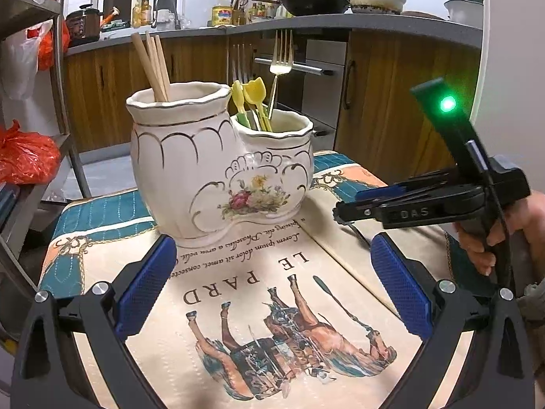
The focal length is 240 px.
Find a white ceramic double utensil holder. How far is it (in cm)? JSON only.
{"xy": [207, 174], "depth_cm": 17.0}
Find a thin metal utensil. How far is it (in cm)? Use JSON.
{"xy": [281, 63], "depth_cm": 28.2}
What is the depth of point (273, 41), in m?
0.98
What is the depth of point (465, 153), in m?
0.13
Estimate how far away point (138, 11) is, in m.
1.46
